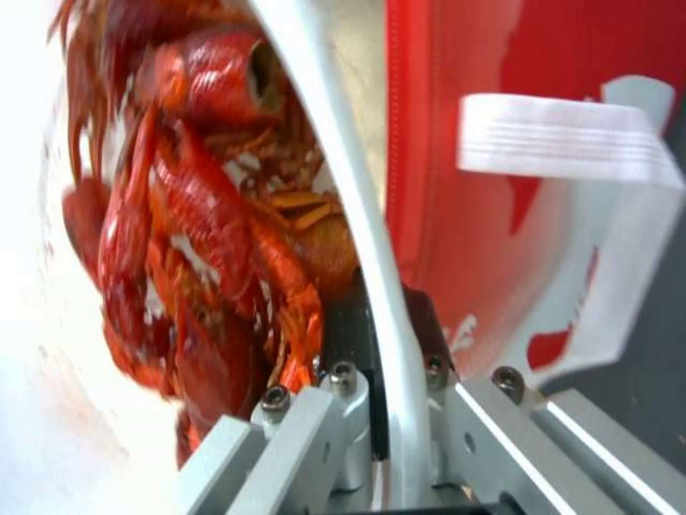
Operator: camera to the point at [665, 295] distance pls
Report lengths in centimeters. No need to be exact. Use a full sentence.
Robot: Seen from the camera, the point at [665, 295] lies at a depth of 30 centimeters.
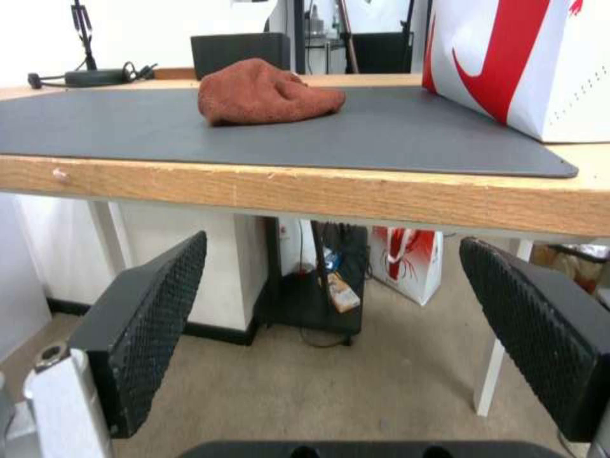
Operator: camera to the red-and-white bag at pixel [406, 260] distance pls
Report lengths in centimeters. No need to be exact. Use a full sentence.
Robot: Seen from the camera, the red-and-white bag at pixel [406, 260] lies at a depth of 130 centimeters.
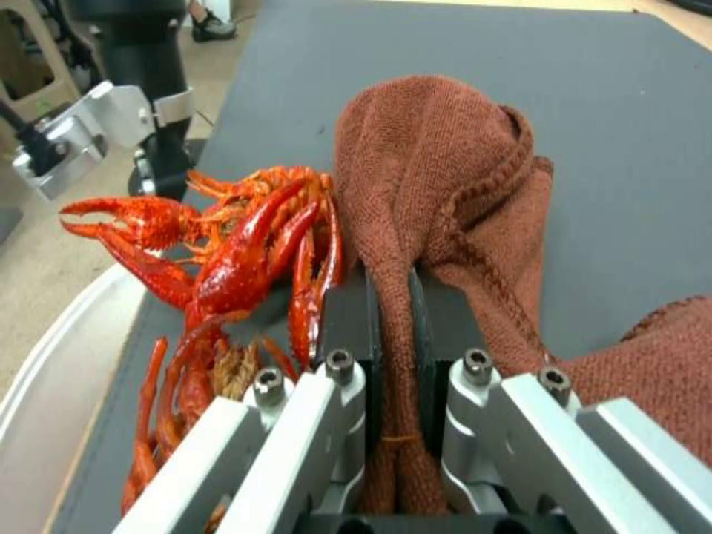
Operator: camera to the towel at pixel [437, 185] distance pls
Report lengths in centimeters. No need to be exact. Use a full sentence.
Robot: Seen from the camera, the towel at pixel [437, 185] lies at a depth of 14 centimeters.
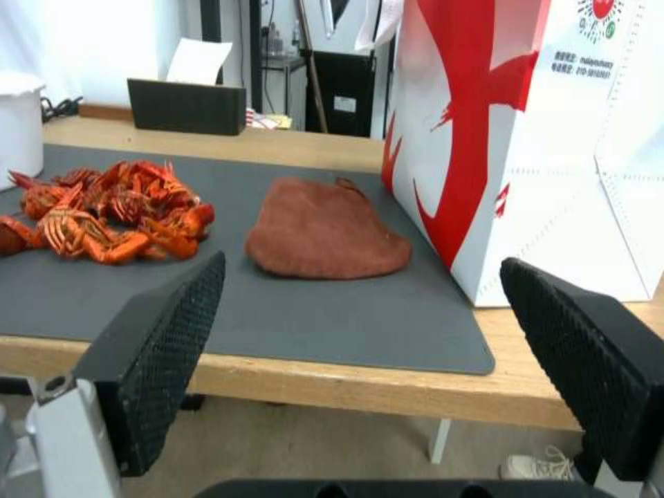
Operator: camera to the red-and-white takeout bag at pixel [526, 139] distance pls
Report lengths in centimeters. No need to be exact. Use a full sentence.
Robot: Seen from the camera, the red-and-white takeout bag at pixel [526, 139] lies at a depth of 25 centimeters.
